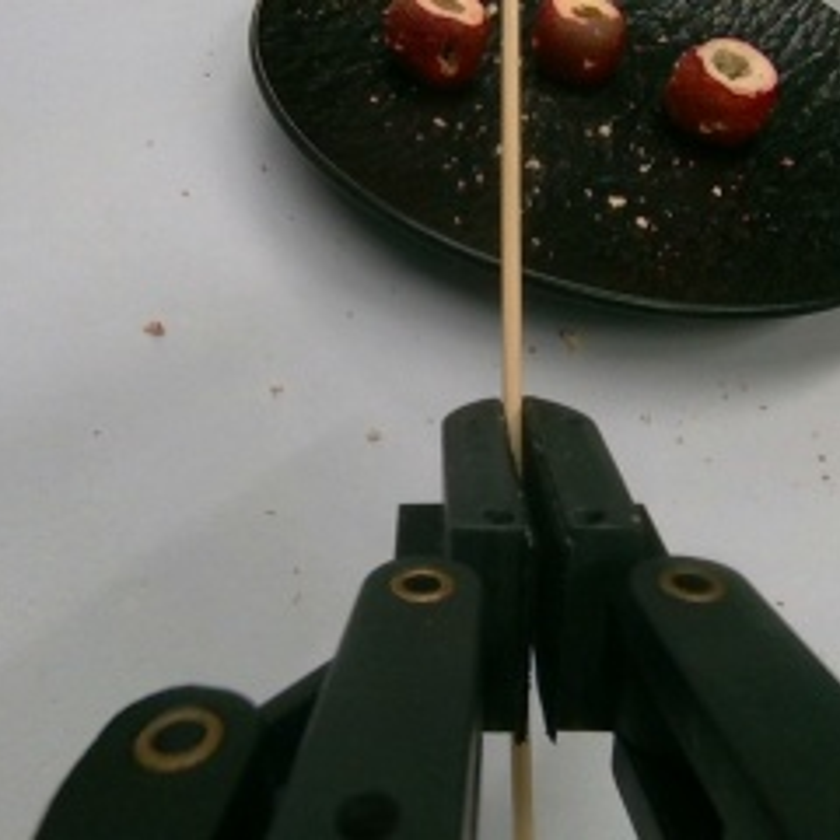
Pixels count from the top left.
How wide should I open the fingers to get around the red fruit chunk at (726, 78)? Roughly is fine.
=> around 3 cm
